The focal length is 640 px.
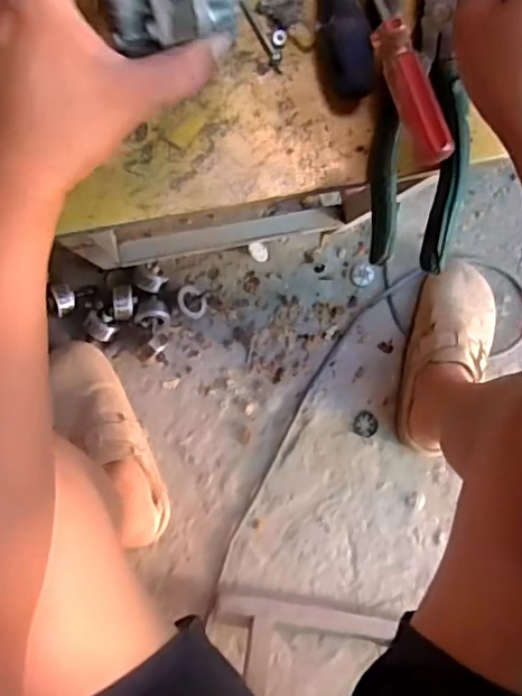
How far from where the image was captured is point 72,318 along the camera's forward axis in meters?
0.776

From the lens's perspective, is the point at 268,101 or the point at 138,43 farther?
the point at 268,101

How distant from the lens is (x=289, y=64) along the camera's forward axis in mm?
384

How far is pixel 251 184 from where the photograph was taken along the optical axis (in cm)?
38.4

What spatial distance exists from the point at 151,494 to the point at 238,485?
0.113 meters

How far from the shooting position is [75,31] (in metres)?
0.270

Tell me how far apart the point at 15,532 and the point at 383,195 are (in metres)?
0.266

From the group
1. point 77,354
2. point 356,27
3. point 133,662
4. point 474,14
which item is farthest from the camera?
point 77,354

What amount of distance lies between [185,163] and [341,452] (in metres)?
0.529

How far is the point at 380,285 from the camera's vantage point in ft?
2.727

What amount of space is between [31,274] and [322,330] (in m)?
0.566

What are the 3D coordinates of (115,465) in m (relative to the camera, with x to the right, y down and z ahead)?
(-0.155, 0.126, 0.704)

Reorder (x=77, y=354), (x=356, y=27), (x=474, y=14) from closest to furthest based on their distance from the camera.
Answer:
(x=474, y=14), (x=356, y=27), (x=77, y=354)

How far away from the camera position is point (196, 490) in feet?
2.635

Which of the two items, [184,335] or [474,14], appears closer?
[474,14]

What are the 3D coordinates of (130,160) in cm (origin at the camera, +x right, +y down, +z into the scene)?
(-7.6, -11.0, 37.4)

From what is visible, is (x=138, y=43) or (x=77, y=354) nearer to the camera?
(x=138, y=43)

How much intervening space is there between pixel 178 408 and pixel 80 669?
443 millimetres

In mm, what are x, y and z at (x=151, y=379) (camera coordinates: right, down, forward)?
(-134, 38, 801)

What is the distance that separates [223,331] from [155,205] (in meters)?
0.433

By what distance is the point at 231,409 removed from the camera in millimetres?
805

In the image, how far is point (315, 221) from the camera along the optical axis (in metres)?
0.732

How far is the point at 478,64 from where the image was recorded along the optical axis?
281mm
